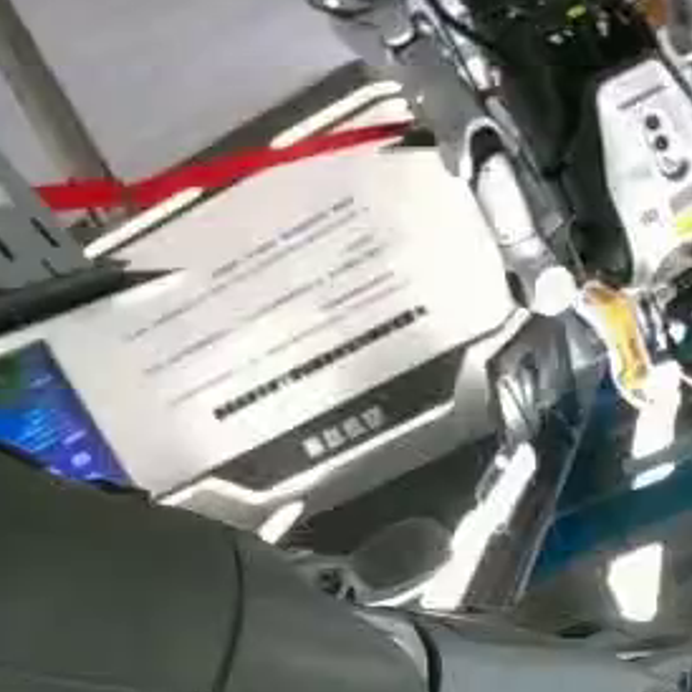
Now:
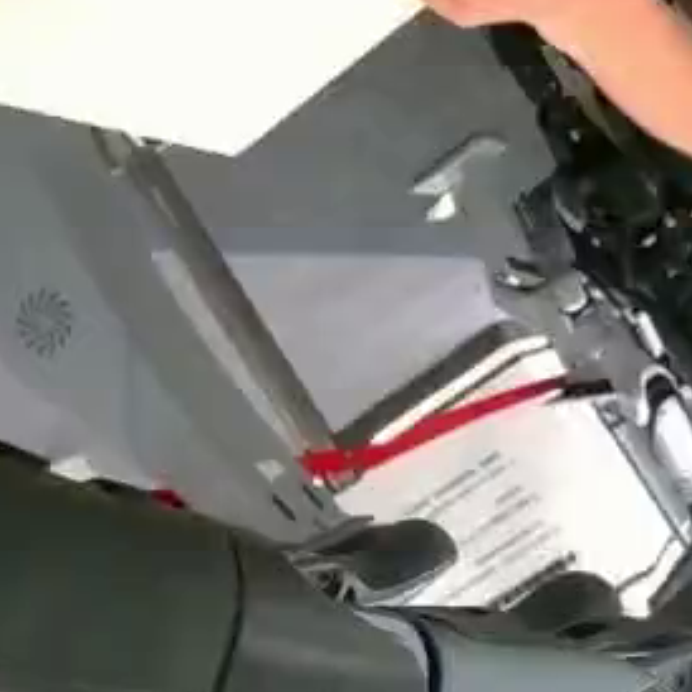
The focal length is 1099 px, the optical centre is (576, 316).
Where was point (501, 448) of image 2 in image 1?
[354, 195]
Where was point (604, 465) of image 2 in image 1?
[460, 222]
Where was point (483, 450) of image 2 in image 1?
[335, 196]
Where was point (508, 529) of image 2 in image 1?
[357, 278]
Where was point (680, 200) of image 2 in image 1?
out of view
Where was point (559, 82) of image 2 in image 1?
out of view
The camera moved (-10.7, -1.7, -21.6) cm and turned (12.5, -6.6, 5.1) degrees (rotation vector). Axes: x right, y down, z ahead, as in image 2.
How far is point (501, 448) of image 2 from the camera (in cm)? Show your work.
In image 1: (354, 195)
Lens distortion: small
Corrected for the turn = (354, 195) rotated by (-12.5, 6.6, -5.1) degrees = (484, 450)
Shift in x = 484 − 501 = -17 px
Pixels from centre = 484 − 576 = -92 px
Depth = (focal length × move right − pixels from centre × move ahead) ÷ shift = (1099 × (-10.7) − (-92) × (-21.6)) ÷ (-17) = (-11759.3 − 1987.2) ÷ (-17) = -13746.5 ÷ (-17) = 808.6 cm
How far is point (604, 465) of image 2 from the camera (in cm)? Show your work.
In image 1: (460, 222)
Lens distortion: small
Corrected for the turn = (460, 222) rotated by (-12.5, 6.6, -5.1) degrees = (590, 468)
Shift in x = 590 − 604 = -14 px
Pixels from centre = 590 − 576 = 14 px
Depth = (focal length × move right − pixels from centre × move ahead) ÷ shift = (1099 × (-10.7) − 14 × (-21.6)) ÷ (-14) = (-11759.3 − (-302.4)) ÷ (-14) = -11456.9 ÷ (-14) = 818.4 cm
